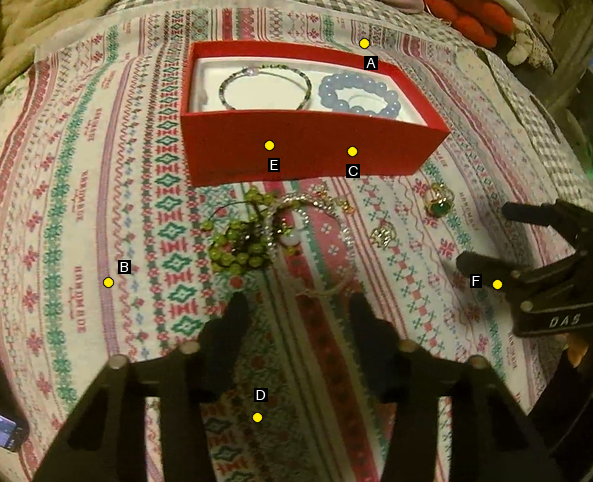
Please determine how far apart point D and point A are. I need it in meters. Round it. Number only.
0.47
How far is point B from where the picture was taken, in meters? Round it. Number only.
0.11
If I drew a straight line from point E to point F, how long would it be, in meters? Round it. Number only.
0.16
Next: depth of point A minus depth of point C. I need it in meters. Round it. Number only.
0.15
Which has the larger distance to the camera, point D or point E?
point E
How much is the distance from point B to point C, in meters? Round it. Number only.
0.17
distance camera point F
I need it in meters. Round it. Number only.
0.11
